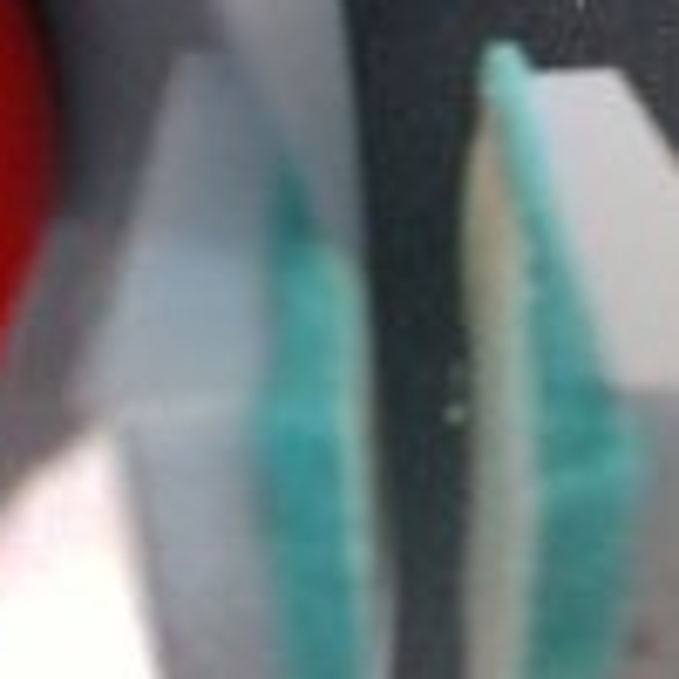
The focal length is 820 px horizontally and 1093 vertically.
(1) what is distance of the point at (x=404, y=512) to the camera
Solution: 11.2 cm.
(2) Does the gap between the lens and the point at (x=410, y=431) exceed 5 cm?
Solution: Yes.
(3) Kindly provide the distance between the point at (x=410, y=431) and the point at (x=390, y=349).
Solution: 1.0 cm.
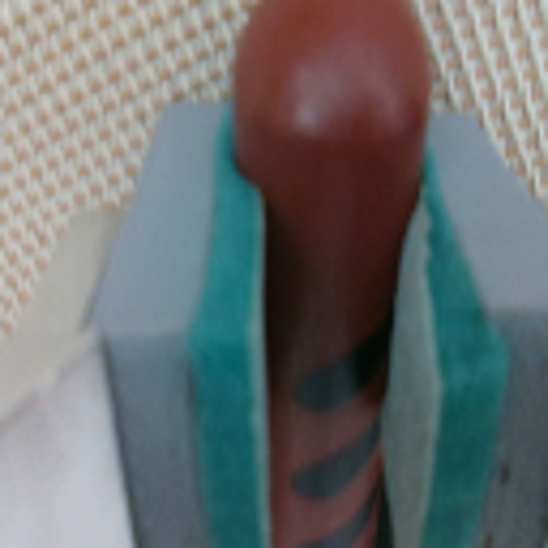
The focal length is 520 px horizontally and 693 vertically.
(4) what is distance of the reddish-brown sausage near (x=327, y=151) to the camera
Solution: 5.7 cm.
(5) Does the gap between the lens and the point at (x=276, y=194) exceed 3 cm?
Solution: Yes.
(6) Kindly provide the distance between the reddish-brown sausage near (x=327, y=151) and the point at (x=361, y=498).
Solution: 4.8 cm.
